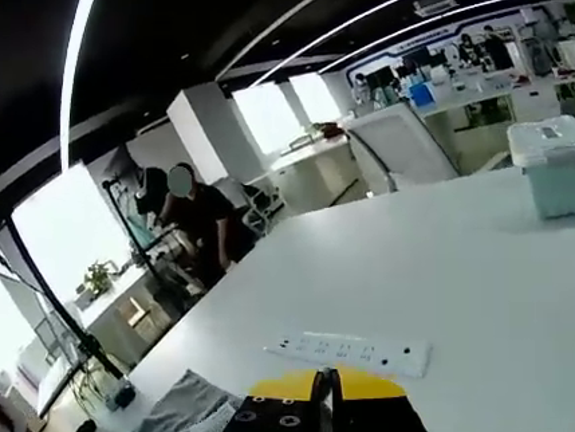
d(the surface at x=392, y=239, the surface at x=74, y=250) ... 461.3 cm
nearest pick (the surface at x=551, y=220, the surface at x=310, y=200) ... the surface at x=551, y=220
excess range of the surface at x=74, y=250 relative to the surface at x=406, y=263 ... 299.3 cm
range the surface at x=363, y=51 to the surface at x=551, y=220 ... 665.2 cm
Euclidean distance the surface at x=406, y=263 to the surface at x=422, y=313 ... 14.3 cm
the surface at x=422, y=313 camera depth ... 36.5 cm
